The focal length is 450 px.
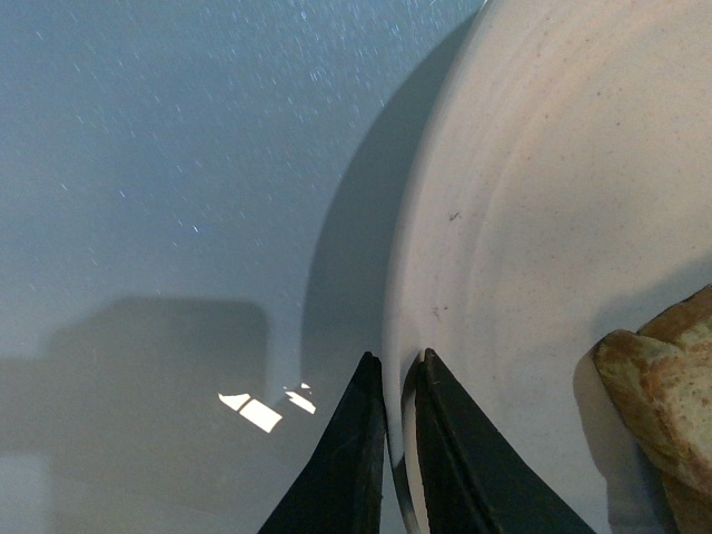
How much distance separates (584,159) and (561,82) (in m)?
0.02

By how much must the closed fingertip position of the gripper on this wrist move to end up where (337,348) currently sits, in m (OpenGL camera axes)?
(-0.013, 0.002, -0.013)

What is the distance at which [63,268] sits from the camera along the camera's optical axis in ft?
0.34

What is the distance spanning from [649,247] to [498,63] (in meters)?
0.06

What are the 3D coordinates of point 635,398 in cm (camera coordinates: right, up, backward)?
(6.4, -2.9, -10.1)

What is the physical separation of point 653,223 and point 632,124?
0.97 inches

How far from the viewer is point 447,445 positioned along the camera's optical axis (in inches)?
2.93

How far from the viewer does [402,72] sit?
10.2cm

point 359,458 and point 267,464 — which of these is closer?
point 359,458

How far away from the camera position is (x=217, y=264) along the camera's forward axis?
108mm

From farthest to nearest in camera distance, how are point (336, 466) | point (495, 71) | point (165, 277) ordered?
point (165, 277)
point (495, 71)
point (336, 466)

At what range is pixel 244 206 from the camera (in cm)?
10.5

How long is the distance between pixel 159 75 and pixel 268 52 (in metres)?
0.03

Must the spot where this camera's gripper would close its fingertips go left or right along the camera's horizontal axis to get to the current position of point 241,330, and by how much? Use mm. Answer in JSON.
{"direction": "left", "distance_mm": 37}

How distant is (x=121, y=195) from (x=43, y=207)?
0.02 metres

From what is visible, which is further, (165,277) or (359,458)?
(165,277)

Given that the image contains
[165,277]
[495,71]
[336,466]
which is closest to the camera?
[336,466]

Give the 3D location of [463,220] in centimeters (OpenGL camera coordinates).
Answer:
(2.3, 1.1, -9.6)

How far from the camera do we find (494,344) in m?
0.11

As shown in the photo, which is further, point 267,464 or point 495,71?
point 267,464

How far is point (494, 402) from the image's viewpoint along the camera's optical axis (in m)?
0.11

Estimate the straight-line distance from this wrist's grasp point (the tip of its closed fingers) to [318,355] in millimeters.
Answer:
23

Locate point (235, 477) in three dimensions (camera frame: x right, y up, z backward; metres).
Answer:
(-0.033, -0.056, -0.120)

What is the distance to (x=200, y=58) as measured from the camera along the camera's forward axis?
9.8 cm

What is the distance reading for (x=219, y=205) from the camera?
4.13 inches

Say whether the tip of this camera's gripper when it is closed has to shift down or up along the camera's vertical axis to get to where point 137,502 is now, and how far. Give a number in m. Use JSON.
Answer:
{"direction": "down", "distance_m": 0.040}
